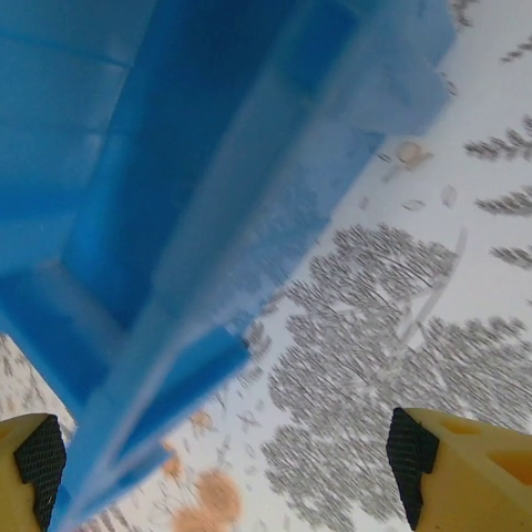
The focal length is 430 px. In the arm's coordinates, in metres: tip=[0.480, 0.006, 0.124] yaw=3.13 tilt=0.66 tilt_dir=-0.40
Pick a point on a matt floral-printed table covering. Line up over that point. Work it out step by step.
Matt floral-printed table covering: at (430, 299)
Spot straight below the gripper: (375, 306)
Gap right in the picture ≈ 0.021 m
Gap up in the picture ≈ 0.005 m
Picture right, in the arm's axes = (cos(yaw), sin(yaw)) = (cos(3.13), sin(3.13)) = (-1.000, 0.012)
Picture up, in the arm's axes = (-sin(yaw), cos(yaw)) = (-0.012, -1.000)
Move = gap right × picture right + gap up × picture up = 0.021 × (-1.000, 0.012) + 0.005 × (-0.012, -1.000) = (-0.021, -0.005) m
Target = tip + move = (0.480, 0.006) + (-0.021, -0.005) = (0.459, 0.001) m
Distance to move = √((-0.021)² + (-0.005)²) = 0.022 m
Already lined up (within 0.02 m)? 0.022 ≥ 0.02, so no
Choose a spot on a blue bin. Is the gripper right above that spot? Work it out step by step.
Blue bin: at (80, 166)
Spot straight below the gripper: (375, 306)
Gap right in the picture ≈ -0.157 m
Gap up in the picture ≈ 0.060 m
Picture right, in the arm's axes = (cos(yaw), sin(yaw)) = (cos(3.13), sin(3.13)) = (-1.000, 0.012)
Picture up, in the arm's axes = (-sin(yaw), cos(yaw)) = (-0.012, -1.000)
Move = gap right × picture right + gap up × picture up = -0.157 × (-1.000, 0.012) + 0.060 × (-0.012, -1.000) = (0.156, -0.062) m
Target = tip + move = (0.480, 0.006) + (0.156, -0.062) = (0.636, -0.056) m
Distance to move = √(0.156² + (-0.062)²) = 0.168 m
Lined up (within 0.02 m)? 0.168 ≥ 0.02, so no
